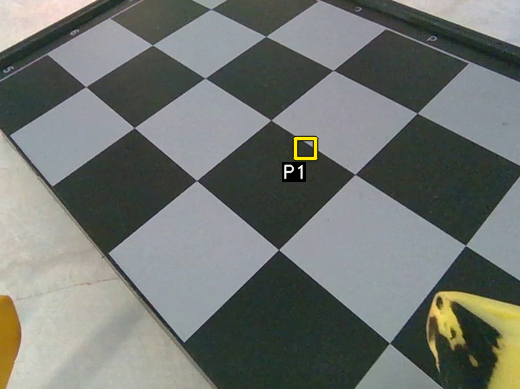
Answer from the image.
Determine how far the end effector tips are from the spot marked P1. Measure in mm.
80 mm
